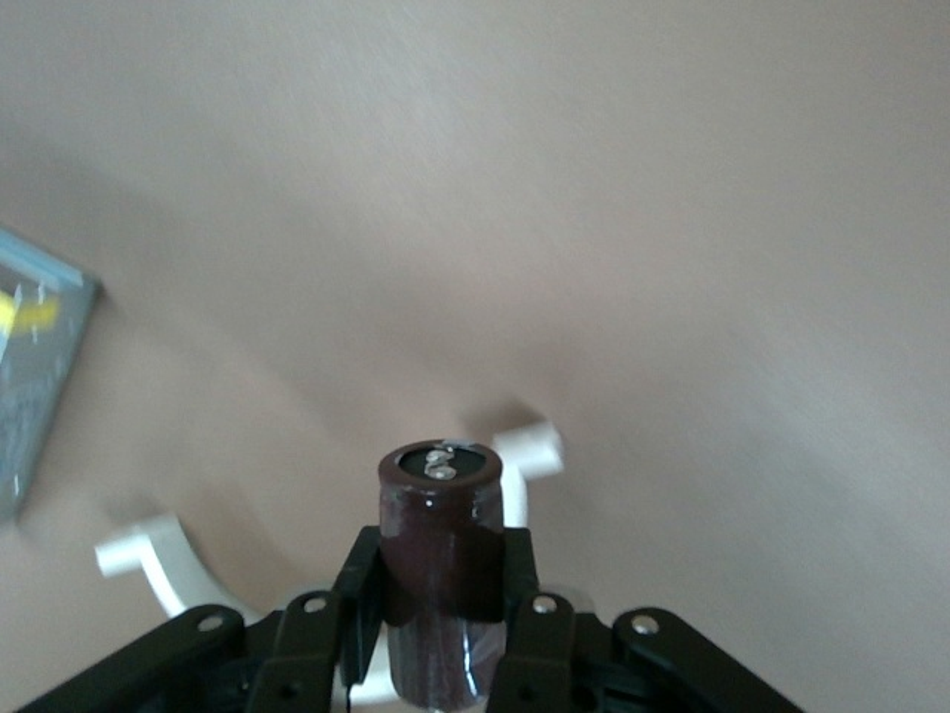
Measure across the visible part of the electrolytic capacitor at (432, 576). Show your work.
Actual span ≈ 2.7 cm
Edges: (390, 577), (504, 575)
Span in pixels = √((504 - 390)² + (577 - 575)²) = 114 px
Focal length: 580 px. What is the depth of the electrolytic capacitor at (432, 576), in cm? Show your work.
Depth = focal length × actual span / span in pixels = 580 × 2.7 / 114 = 13.7 cm
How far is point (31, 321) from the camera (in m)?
0.211
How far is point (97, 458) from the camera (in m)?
0.256
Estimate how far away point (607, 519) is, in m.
0.244
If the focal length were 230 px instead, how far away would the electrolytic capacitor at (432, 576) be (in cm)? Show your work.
Depth = focal length × actual span / span in pixels = 230 × 2.7 / 114 = 5.4 cm
